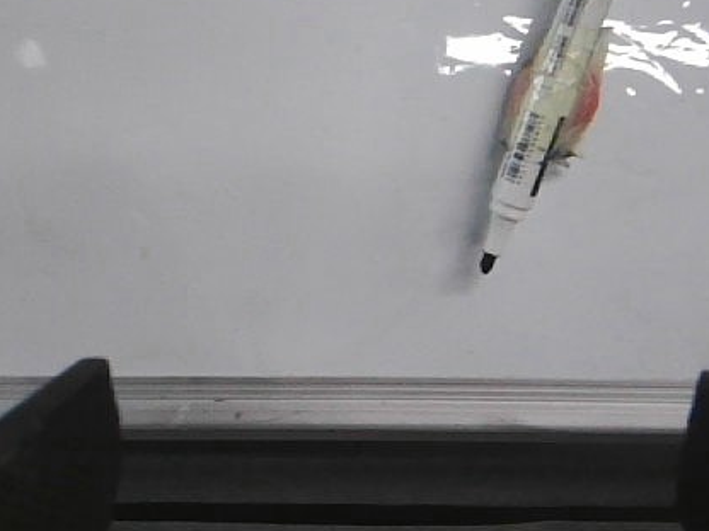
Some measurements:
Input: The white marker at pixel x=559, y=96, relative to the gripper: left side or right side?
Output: right
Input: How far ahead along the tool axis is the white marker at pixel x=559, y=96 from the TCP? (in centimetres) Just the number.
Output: 16.1
